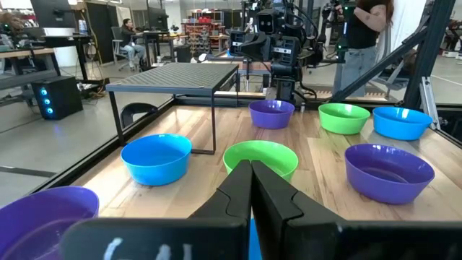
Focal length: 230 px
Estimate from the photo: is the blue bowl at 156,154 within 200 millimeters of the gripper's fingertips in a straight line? No.
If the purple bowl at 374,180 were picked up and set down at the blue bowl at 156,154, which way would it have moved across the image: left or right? left
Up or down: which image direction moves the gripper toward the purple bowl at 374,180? down
